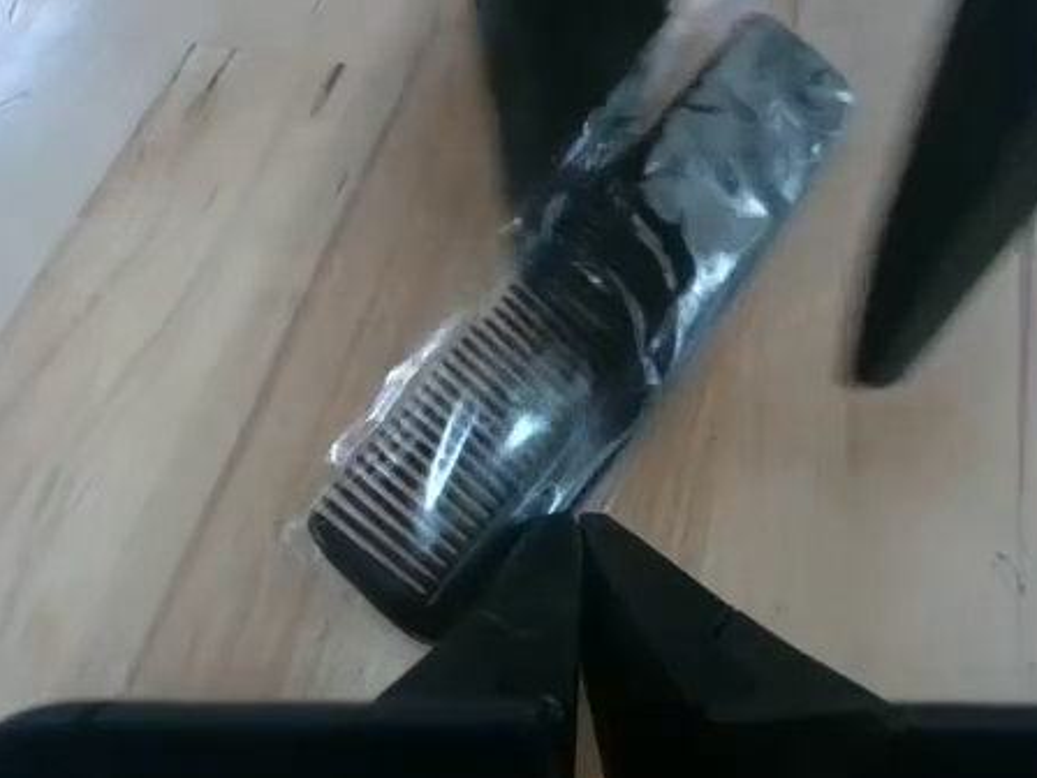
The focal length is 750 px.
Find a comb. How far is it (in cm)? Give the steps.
Position in the image: (649, 223)
Edge pixels: (518, 273), (666, 381)
Size in the image = √((666 − 518)² + (381 − 273)²) = 183 px
Actual size ≈ 2.9 cm
Depth = focal length × actual size ÷ size in the image = 750 × 2.9 ÷ 183 = 11.9 cm
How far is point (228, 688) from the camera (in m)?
0.106
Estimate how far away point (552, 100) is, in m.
0.123
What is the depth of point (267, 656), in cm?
10.8
